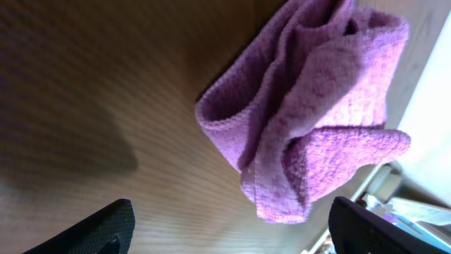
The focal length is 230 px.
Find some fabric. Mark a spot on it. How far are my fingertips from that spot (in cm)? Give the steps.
Where the fingertips would meet: pixel (225, 208), depth ~ 9.5 cm
Fabric: pixel (290, 111), depth ~ 8.9 cm
Forward = object depth - fingertip depth = 8.9 - 9.5 = -0.6 cm
Right of the fingertips ~ 2.6 cm
Down from the fingertips ~ -4.0 cm
Total distance = sqrt(forward**2 + right**2 + down**2) = sqrt((-0.6)**2 + 2.6**2 + (-4.0)**2) = 4.8 cm
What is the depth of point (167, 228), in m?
0.16
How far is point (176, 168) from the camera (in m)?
0.13
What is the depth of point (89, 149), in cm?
9.1
